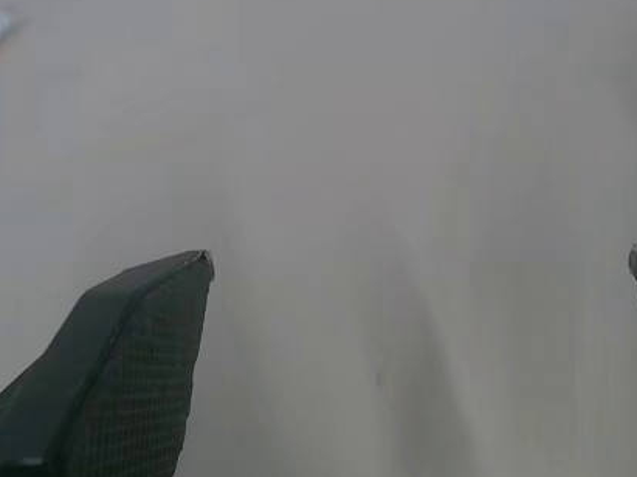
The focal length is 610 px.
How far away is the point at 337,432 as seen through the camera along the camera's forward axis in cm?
17.3

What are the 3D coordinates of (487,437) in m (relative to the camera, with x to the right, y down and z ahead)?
(0.046, 0.054, 0.162)

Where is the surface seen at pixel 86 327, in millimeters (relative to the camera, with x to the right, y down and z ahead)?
(-26, 10, 70)

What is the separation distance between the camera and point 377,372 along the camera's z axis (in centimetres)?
18.3

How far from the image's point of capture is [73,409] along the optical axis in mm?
60

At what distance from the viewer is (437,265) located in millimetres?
198

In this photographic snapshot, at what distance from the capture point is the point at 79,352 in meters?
0.066

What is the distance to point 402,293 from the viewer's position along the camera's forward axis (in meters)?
0.196

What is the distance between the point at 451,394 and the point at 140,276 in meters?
0.115

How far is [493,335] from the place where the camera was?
17.9 cm

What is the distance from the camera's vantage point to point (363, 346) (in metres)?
0.189

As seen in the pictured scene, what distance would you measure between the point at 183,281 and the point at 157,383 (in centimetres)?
1.7

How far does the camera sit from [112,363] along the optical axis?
6.6 centimetres

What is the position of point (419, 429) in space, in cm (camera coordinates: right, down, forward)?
(2.8, 5.3, 17.0)
